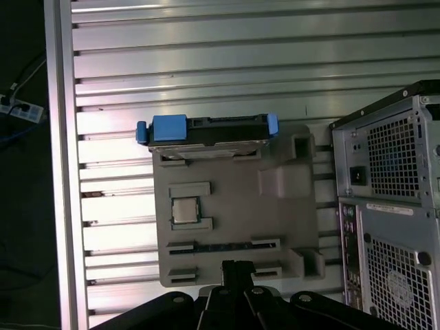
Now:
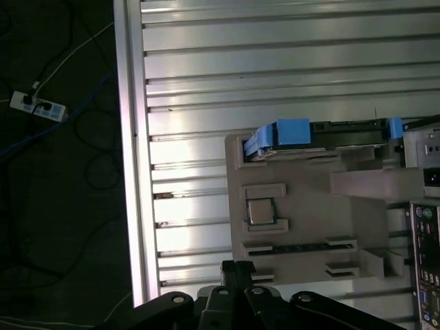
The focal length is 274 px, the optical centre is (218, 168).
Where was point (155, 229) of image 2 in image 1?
[83, 228]
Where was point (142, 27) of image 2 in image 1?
[72, 27]
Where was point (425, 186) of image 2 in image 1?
[352, 185]
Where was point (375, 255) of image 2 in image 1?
[297, 254]
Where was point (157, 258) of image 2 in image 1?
[84, 257]
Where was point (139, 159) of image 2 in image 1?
[68, 158]
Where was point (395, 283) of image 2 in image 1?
[325, 283]
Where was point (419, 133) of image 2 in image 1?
[346, 131]
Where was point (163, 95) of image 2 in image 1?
[93, 94]
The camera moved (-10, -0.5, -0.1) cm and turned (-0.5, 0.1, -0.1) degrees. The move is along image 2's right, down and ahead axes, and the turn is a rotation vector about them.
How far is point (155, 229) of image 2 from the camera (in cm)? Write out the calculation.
In image 1: (83, 228)
Lens distortion: small
Corrected for the turn = (83, 228) rotated by (0.5, -0.1, 0.1) degrees = (83, 225)
Parallax in x = 83 - 155 = -72 px
Pixels from centre = 83 - 218 = -135 px
Depth = (focal length * move right - pixels from centre * move ahead) / parallax = (274 * (-10) - (-135) * (-0.1)) / (-72) = (-2740 - 13.5) / (-72) = -2753.5 / (-72) = 38.2 cm
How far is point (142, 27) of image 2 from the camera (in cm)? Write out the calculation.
In image 1: (72, 27)
Lens distortion: small
Corrected for the turn = (72, 27) rotated by (0.5, -0.1, 0.1) degrees = (71, 24)
Parallax in x = 71 - 142 = -71 px
Pixels from centre = 71 - 218 = -147 px
Depth = (focal length * move right - pixels from centre * move ahead) / parallax = (274 * (-10) - (-147) * (-0.1)) / (-71) = (-2740 - 14.7) / (-71) = -2754.7 / (-71) = 38.8 cm
